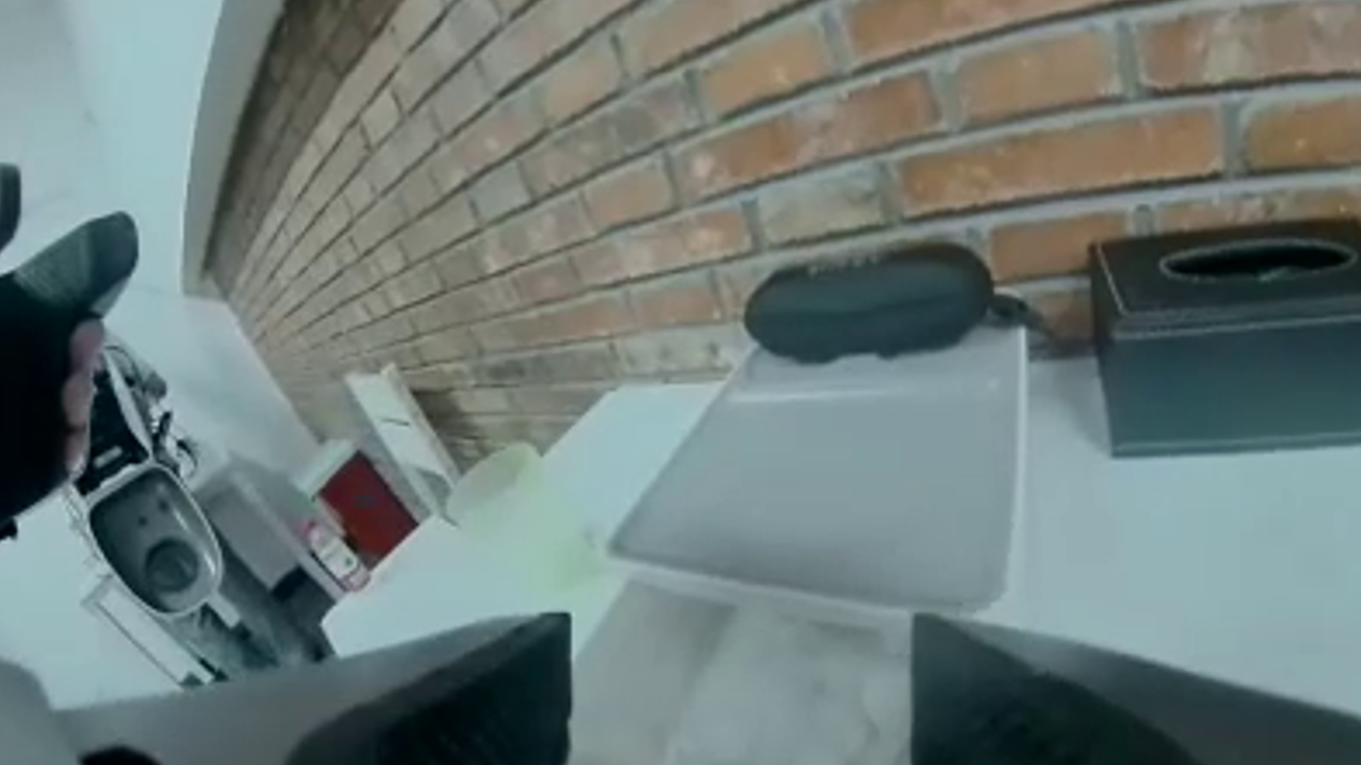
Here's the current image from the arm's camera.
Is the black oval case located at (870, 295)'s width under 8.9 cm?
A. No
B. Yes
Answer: B
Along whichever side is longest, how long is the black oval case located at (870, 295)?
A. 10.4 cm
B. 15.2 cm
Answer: B
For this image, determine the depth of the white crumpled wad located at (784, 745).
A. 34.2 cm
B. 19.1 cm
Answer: B
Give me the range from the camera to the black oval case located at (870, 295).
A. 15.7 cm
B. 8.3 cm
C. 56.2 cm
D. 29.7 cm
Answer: D
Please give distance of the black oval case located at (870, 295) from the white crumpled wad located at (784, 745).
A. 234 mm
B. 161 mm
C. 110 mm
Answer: A
